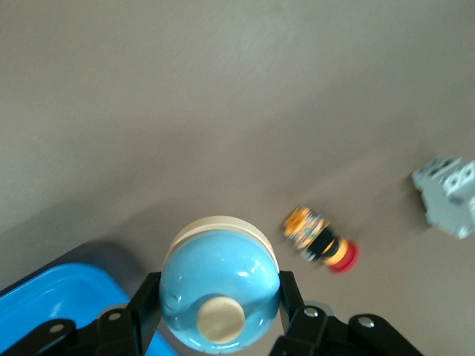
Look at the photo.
The red pushbutton at (320, 239) and the blue bell at (218, 296): which is further from the camera? Reply in plain English.
My answer is the red pushbutton.

What is the maximum extent of the red pushbutton at (320, 239)? Reply in plain English.
I'd say 8 cm.

Could you work out the distance between the red pushbutton at (320, 239) and the blue bell at (218, 296)? Reply in plain English.
The distance is about 19 cm.

